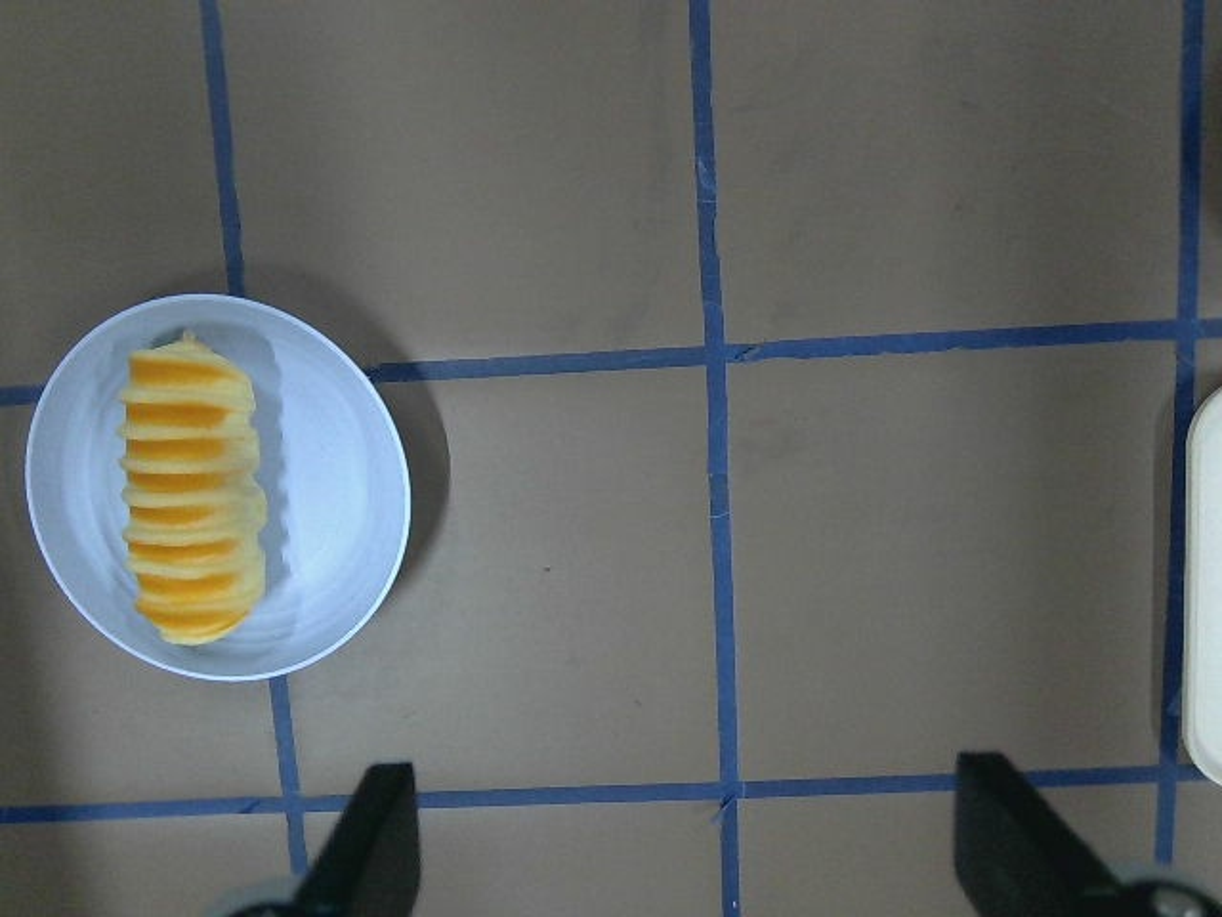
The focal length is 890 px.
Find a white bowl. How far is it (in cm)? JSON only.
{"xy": [333, 476], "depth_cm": 47.4}
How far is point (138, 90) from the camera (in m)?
0.45
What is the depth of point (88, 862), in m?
0.51
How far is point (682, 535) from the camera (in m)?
0.47
